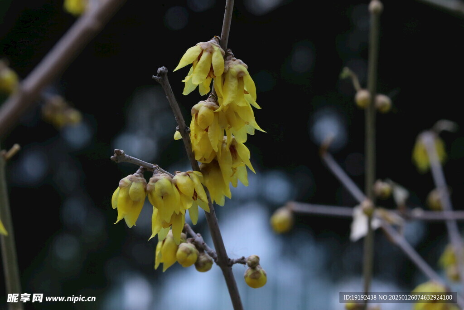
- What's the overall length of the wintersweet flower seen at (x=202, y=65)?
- I'd put the wintersweet flower seen at (x=202, y=65) at 1.0 inches.
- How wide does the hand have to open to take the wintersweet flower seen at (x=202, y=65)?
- Probably around 0.7 inches.
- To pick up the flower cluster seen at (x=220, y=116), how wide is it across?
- Best guess: 1.4 inches.
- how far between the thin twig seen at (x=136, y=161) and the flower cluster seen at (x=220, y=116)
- Looks like 1.5 inches.
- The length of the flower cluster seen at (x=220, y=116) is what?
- around 2.6 inches
